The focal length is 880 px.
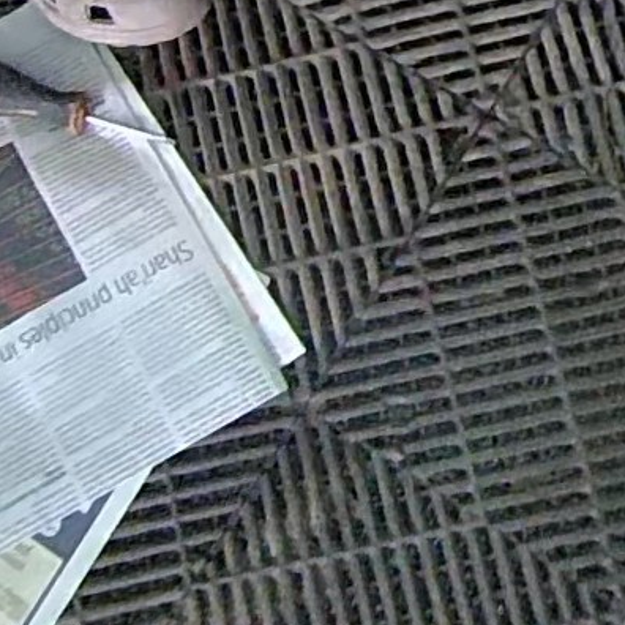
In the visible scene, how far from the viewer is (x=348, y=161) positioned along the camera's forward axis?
1.693ft

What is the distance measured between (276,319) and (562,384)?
164 millimetres

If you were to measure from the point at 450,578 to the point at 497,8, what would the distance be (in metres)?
0.33

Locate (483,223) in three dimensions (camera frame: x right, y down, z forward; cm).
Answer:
(9.9, -5.2, 50.8)

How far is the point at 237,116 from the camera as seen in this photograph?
523mm

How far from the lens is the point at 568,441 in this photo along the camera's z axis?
1.602 feet

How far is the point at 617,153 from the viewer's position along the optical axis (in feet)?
1.68

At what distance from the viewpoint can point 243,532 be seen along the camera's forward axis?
19.06 inches

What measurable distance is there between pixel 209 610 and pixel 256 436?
96mm

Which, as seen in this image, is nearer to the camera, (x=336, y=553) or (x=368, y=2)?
(x=336, y=553)

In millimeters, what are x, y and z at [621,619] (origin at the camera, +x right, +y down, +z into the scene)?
(164, 163, 472)

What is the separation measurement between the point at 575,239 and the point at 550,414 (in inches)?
4.02

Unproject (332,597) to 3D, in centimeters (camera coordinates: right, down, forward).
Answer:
(1.1, 15.4, 47.9)

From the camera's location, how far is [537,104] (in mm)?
516

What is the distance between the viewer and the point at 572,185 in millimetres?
510

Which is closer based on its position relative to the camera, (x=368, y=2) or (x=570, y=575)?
(x=570, y=575)

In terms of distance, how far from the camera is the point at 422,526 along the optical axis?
48.3cm

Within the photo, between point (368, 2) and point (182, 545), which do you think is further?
point (368, 2)

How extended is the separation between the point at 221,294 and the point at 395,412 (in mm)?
118

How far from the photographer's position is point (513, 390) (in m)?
0.49

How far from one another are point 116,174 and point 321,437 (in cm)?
19.4
